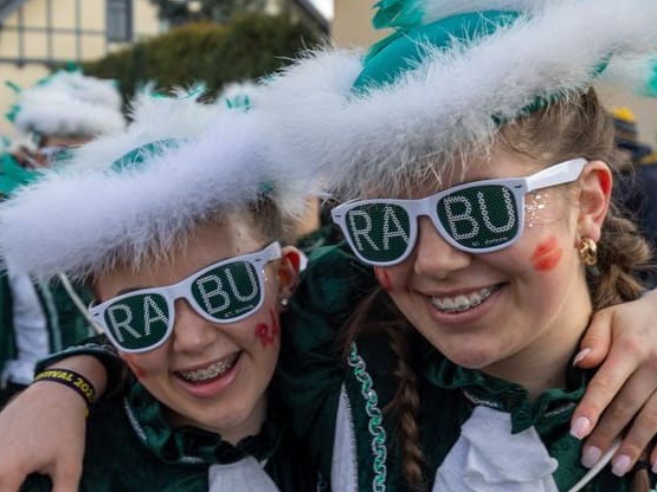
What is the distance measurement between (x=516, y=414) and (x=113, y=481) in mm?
866

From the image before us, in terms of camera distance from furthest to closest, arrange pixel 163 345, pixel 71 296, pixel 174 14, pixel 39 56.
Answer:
pixel 39 56 > pixel 174 14 > pixel 71 296 > pixel 163 345

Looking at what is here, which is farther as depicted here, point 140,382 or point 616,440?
point 140,382

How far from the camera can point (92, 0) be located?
31.0m

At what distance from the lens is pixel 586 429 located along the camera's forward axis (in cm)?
177

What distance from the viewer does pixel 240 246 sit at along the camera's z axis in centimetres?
206

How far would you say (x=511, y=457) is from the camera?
1.85 m

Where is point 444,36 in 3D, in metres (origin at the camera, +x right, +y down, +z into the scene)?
(0.20, -0.36, 1.72)

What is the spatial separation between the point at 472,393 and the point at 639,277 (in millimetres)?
862

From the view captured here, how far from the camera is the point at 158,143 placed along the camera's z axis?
81.8 inches

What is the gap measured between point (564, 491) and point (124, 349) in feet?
2.94

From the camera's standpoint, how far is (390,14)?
1854 mm

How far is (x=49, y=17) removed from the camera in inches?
1226

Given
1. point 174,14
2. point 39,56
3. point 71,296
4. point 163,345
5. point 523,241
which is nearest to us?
point 523,241

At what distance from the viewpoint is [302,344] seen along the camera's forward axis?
2179 millimetres

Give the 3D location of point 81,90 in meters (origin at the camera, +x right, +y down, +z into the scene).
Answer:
(-1.34, -0.84, 5.44)

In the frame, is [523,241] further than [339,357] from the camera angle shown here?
No

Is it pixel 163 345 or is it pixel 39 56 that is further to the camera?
pixel 39 56

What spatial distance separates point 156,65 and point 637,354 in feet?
65.2

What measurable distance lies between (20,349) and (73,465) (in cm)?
295

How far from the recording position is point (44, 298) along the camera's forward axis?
4.67 m

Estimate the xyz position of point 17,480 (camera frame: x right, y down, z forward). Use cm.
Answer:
(-61, 46, 197)

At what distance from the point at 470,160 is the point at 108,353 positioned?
1.11 metres
